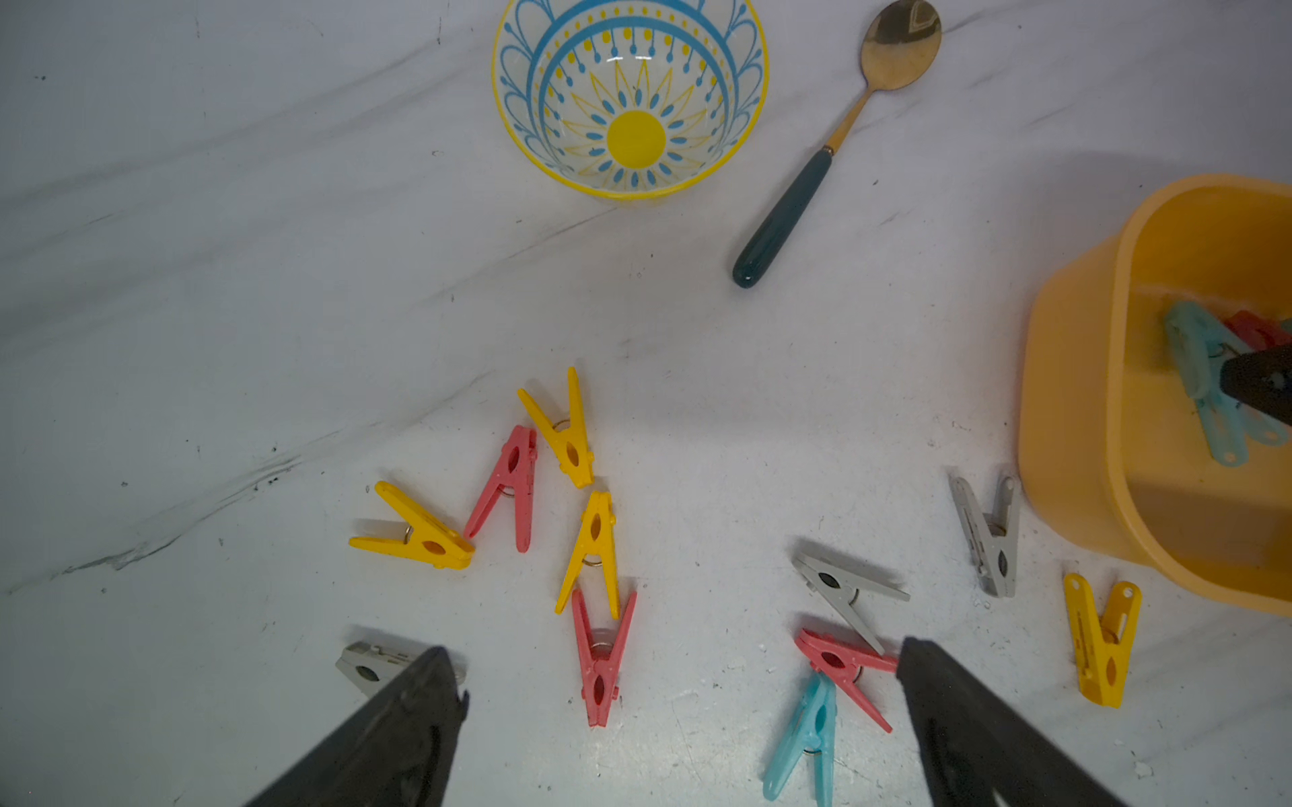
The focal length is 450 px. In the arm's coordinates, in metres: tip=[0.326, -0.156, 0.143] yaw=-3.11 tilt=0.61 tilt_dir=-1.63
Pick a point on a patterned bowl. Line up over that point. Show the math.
Patterned bowl: at (628, 97)
Where the gripper would land: (646, 553)
Gap right in the image ≈ -0.010 m
Gap up in the image ≈ 0.222 m
Image right, in the arm's axes = (cos(yaw), sin(yaw)) = (cos(-3.11), sin(-3.11)) = (-1.000, -0.032)
Image up, in the arm's axes = (-sin(yaw), cos(yaw)) = (0.032, -1.000)
Move = gap right × image right + gap up × image up = -0.010 × (-1.000, -0.032) + 0.222 × (0.032, -1.000) = (0.017, -0.222) m
New position = tip + move = (0.326, -0.156) + (0.017, -0.222) = (0.343, -0.378) m
Distance to move = √(0.017² + (-0.222)²) = 0.223 m
Lined up before the move (within 0.02 m)? 0.223 ≥ 0.02, so no
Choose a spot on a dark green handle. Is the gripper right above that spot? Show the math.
Dark green handle: at (786, 217)
Where the gripper would land: (646, 553)
Gap right in the image ≈ 0.073 m
Gap up in the image ≈ 0.160 m
Image right, in the arm's axes = (cos(yaw), sin(yaw)) = (cos(-3.11), sin(-3.11)) = (-1.000, -0.032)
Image up, in the arm's axes = (-sin(yaw), cos(yaw)) = (0.032, -1.000)
Move = gap right × image right + gap up × image up = 0.073 × (-1.000, -0.032) + 0.160 × (0.032, -1.000) = (-0.068, -0.162) m
New position = tip + move = (0.326, -0.156) + (-0.068, -0.162) = (0.258, -0.318) m
Distance to move = √((-0.068)² + (-0.162)²) = 0.176 m
Lined up (within 0.02 m)? 0.176 ≥ 0.02, so no
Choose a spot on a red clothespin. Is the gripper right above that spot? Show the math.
Red clothespin: at (603, 662)
Where the gripper would land: (646, 553)
Gap right in the image ≈ -0.020 m
Gap up in the image ≈ -0.043 m
Image right, in the arm's axes = (cos(yaw), sin(yaw)) = (cos(-3.11), sin(-3.11)) = (-1.000, -0.032)
Image up, in the arm's axes = (-sin(yaw), cos(yaw)) = (0.032, -1.000)
Move = gap right × image right + gap up × image up = -0.020 × (-1.000, -0.032) + (-0.043) × (0.032, -1.000) = (0.019, 0.044) m
New position = tip + move = (0.326, -0.156) + (0.019, 0.044) = (0.345, -0.112) m
Distance to move = √(0.019² + 0.044²) = 0.048 m
Lined up (within 0.02 m)? 0.048 ≥ 0.02, so no
